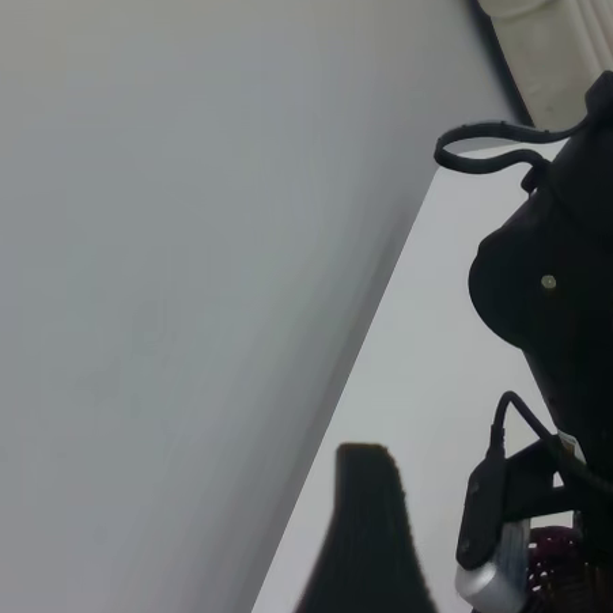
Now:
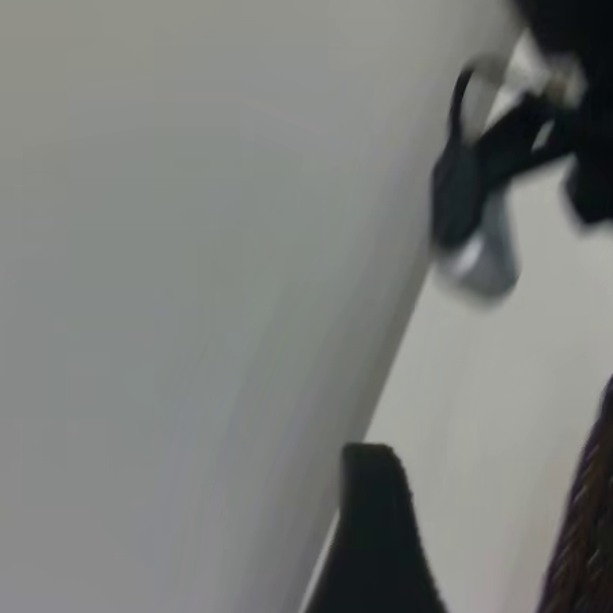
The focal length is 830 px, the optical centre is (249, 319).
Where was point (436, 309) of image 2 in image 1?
[319, 508]
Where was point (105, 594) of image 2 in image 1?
out of view
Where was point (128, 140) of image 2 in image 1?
[20, 327]
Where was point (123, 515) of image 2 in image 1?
out of view
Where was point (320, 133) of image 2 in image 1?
[213, 328]
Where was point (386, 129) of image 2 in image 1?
[276, 328]
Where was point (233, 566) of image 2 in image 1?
out of view
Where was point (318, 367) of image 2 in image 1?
[200, 563]
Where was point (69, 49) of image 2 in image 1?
out of view
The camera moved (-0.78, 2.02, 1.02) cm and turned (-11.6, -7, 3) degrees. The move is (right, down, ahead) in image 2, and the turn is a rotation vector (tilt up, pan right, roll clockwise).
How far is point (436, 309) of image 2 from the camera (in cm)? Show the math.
Same point in image 1: (319, 508)
Lens distortion: small
Without the rotation = (319, 508) rotated by (11.6, 7, -3) degrees = (425, 332)
Parallax in y = 332 - 309 = 23 px
Pixels from centre = 332 - 319 = 13 px
Depth = (focal length * move down - pixels from centre * move ahead) / parallax = (830 * 2.02 - 13 * 1.02) / 23 = (1676.6 - 13.26) / 23 = 1663.34 / 23 = 72.3 cm
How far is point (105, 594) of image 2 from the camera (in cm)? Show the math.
Same point in image 1: out of view, so can't triangulate
Depth by eye ≈ 72.0 cm
